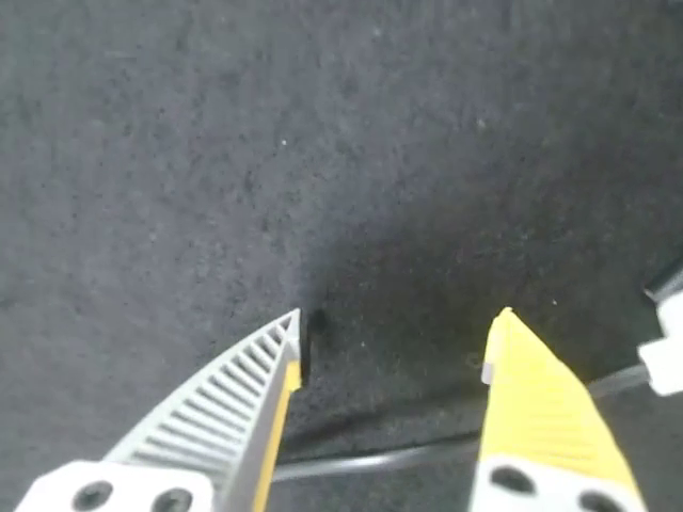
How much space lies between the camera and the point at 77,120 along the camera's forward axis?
0.118 metres

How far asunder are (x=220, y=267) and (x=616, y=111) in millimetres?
99

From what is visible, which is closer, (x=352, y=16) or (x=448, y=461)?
(x=352, y=16)

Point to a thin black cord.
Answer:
(374, 460)

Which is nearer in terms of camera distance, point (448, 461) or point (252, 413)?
point (252, 413)

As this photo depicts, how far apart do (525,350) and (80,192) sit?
0.361ft

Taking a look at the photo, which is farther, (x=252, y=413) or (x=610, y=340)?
(x=610, y=340)

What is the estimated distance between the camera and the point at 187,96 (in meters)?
0.114

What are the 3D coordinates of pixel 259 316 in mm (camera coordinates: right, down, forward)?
(-18, 17, 127)

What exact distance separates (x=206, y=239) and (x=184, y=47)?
0.045 metres

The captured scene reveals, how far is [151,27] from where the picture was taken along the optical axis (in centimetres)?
11.1

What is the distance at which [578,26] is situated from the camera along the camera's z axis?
104 millimetres

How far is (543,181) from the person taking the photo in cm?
11.3

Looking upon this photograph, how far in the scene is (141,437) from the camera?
3.30 inches

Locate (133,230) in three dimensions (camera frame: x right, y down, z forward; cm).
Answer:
(-5.0, -0.5, 12.4)

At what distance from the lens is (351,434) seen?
135mm

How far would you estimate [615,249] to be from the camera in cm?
11.6

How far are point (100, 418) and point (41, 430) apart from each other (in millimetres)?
20
